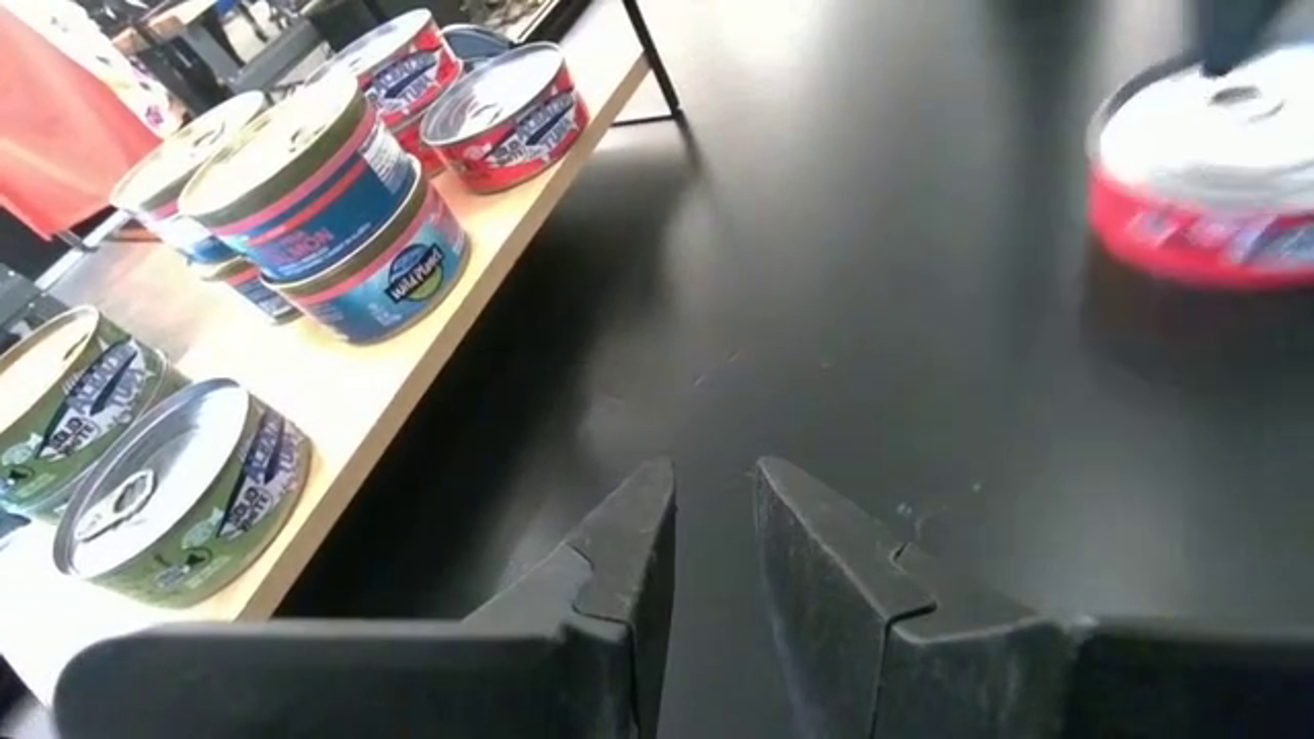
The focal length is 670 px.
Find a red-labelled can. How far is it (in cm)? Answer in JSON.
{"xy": [1202, 142], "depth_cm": 18.8}
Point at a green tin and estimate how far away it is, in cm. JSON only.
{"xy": [85, 378], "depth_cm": 26.2}
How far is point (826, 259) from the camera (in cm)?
27.8
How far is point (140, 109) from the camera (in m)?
3.656
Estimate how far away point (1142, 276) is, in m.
0.214
